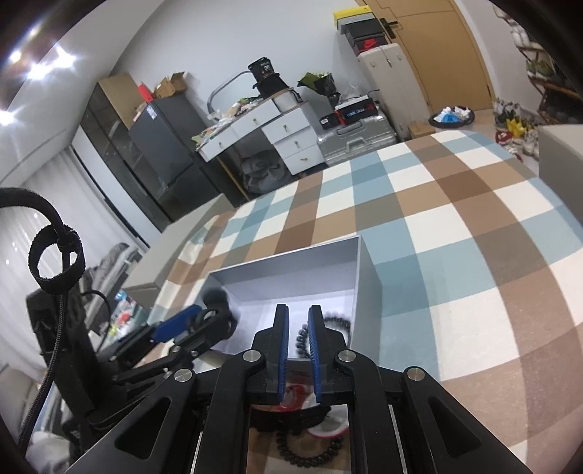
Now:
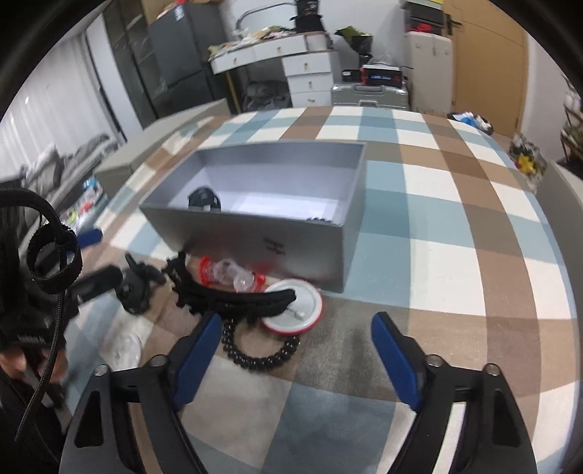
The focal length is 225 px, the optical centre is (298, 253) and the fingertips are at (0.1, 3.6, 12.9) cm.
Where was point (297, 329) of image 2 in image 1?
[338, 432]
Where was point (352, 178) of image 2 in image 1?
[355, 270]
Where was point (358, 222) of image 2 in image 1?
[378, 307]
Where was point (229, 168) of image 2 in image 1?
[245, 283]
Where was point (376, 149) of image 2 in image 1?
[375, 210]
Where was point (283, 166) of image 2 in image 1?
[292, 275]
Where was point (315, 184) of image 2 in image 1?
[327, 282]
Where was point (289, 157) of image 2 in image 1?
[294, 265]
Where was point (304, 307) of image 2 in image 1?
[341, 412]
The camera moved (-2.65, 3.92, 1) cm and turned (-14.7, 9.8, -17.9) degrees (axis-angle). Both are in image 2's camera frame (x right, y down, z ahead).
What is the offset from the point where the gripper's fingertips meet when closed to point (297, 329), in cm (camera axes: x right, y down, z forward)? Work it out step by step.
Same point in image 1: (338, 432)
Lens distortion: large, but it mostly cancels out here
Without the rotation = (338, 432) rotated by (14.7, -9.8, 17.9) degrees = (256, 351)
Shift in x = 256 − 297 = -41 px
Pixels from centre = 256 − 298 = -42 px
Depth = (focal length × move right − pixels from centre × move ahead) ÷ shift = (225 × (-2.65) − (-42) × 1) ÷ (-41) = (-596.25 − (-42)) ÷ (-41) = -554.25 ÷ (-41) = 13.5 cm
Right of the camera ≈ 0.0 cm
Down from the camera ≈ 4.7 cm
Offset = (right, down, depth) − fingertips = (0.0, 4.7, 13.5) − (0.1, 3.6, 12.9) = (-0.1, 1.1, 0.6) cm
Would closing now pinch that exact spot? maybe
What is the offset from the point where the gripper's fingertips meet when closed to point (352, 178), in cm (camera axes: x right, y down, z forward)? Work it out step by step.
Same point in image 1: (355, 270)
Lens distortion: too large to triangulate
Depth by eye ≈ 17.9 cm
Right of the camera ≈ 4.6 cm
Down from the camera ≈ -6.3 cm
Offset = (right, down, depth) − fingertips = (4.6, -6.3, 17.9) − (0.1, 3.6, 12.9) = (4.5, -9.9, 5.0) cm
Would closing now pinch that exact spot? no
